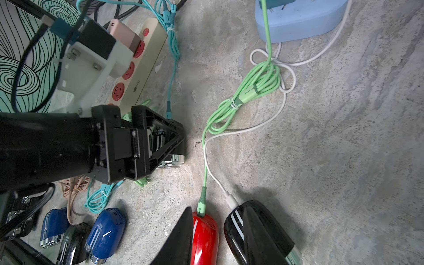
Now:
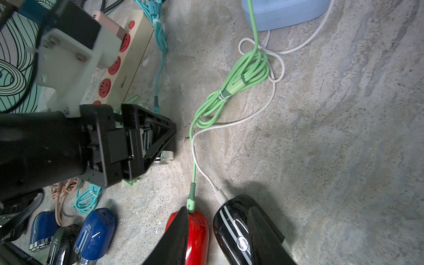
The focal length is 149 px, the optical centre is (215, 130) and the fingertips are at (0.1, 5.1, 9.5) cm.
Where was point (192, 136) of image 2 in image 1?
[204, 141]
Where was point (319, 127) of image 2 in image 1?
[328, 137]
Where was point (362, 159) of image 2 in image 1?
[371, 169]
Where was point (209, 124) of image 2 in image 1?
[221, 131]
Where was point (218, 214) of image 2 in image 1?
[229, 218]
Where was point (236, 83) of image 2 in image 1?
[248, 92]
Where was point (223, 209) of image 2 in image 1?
[234, 213]
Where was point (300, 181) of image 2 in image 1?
[310, 189]
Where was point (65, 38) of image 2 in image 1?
[84, 50]
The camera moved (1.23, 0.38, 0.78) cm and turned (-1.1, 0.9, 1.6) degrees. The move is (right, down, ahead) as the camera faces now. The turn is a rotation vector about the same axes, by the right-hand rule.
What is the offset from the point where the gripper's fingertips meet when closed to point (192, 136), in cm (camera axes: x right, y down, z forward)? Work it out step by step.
Match in image 1: (204, 141)
Lens distortion: small
Corrected for the turn = (204, 141) rotated by (1.1, -0.9, -1.6) degrees = (202, 138)
Shift in x = 202 - 192 = 10 px
Pixels from centre = 202 - 215 = -13 px
Depth = (focal length * move right - pixels from centre * move ahead) / shift = (149 * 1.23 - (-13) * 0.78) / 10 = (183.27 - (-10.14)) / 10 = 193.41 / 10 = 19.3 cm
Right of the camera = (x - centre x) * depth / focal length = (192 - 215) * 19.3 / 149 = -3.0 cm
Down from the camera = (y - centre y) * depth / focal length = (136 - 130) * 19.3 / 149 = 0.8 cm
Offset = (right, down, depth) - fingertips = (-3.0, 0.8, 19.3) - (0.1, 5.1, 9.5) = (-3.1, -4.3, 9.8) cm
Would closing now pinch that exact spot? no
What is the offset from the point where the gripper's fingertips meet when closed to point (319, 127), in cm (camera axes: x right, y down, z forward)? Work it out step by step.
Match in image 1: (328, 137)
Lens distortion: small
Corrected for the turn = (328, 137) rotated by (1.1, -0.9, -1.6) degrees = (324, 131)
Shift in x = 324 - 319 = 5 px, too small to triangulate
Estimated depth ≈ 15.6 cm
Right of the camera = (x - centre x) * depth / focal length = (319 - 215) * 15.6 / 149 = 10.9 cm
Down from the camera = (y - centre y) * depth / focal length = (127 - 130) * 15.6 / 149 = -0.3 cm
Offset = (right, down, depth) - fingertips = (10.9, -0.3, 15.6) - (0.1, 5.1, 9.5) = (10.8, -5.4, 6.1) cm
Would closing now pinch that exact spot? no
